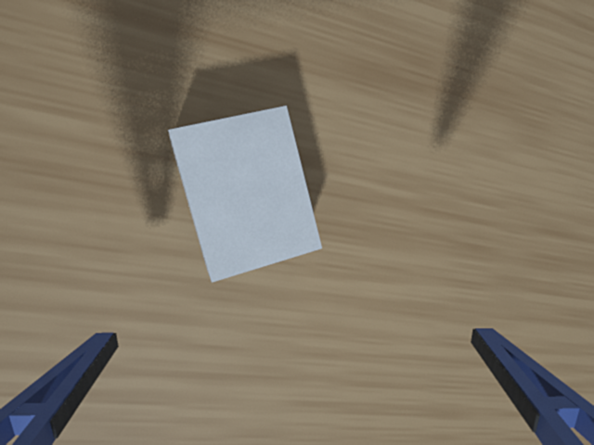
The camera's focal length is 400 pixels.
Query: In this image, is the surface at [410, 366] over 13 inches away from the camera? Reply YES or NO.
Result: NO
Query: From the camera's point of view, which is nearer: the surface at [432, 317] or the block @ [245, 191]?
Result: the block @ [245, 191]
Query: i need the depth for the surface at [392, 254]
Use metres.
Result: 0.156 metres
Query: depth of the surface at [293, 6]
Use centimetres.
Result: 14.1 centimetres
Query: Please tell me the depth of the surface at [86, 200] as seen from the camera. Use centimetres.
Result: 12.6 centimetres
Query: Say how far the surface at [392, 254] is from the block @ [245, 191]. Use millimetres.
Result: 68 millimetres
